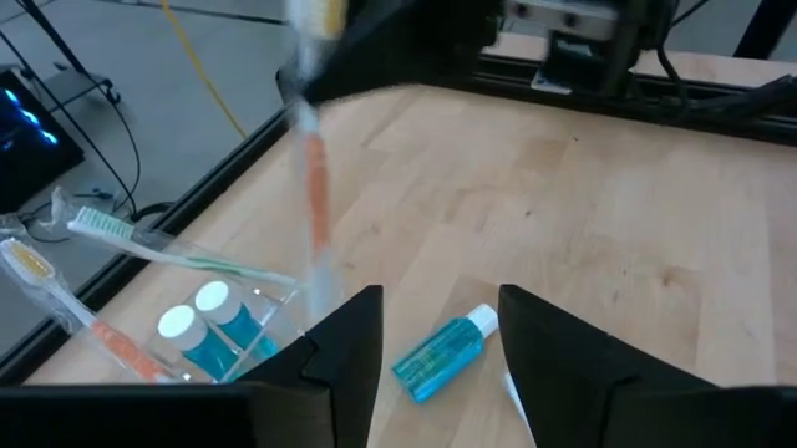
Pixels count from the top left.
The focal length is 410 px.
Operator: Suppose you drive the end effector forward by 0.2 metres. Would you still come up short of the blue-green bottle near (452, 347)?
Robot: no
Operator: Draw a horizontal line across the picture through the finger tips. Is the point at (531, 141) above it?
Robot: Yes.
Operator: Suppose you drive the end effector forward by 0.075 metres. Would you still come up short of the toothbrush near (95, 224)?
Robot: yes
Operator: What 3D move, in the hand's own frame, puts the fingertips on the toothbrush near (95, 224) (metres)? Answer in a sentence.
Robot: The hand-frame displacement from the fingertips to the toothbrush near (95, 224) is 0.184 metres to the left, 0.020 metres down and 0.116 metres forward.
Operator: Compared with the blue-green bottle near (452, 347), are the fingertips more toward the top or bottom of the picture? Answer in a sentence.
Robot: The fingertips are nearer the top of the picture than the blue-green bottle near (452, 347).
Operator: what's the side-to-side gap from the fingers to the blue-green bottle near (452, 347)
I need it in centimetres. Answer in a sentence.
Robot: In the left-right direction, the blue-green bottle near (452, 347) is displaced from the claw by 2.7 centimetres to the right.
